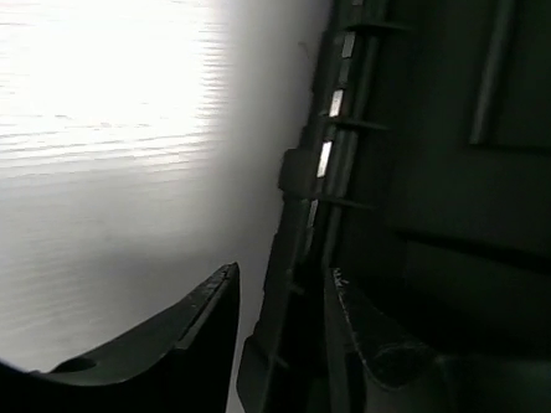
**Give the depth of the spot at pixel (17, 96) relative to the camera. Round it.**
It's roughly 22 centimetres from the lens.

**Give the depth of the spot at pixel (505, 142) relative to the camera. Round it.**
It's roughly 13 centimetres from the lens.

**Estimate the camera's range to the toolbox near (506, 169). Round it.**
About 12 centimetres.

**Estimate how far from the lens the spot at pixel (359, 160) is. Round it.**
Depth: 16 centimetres.

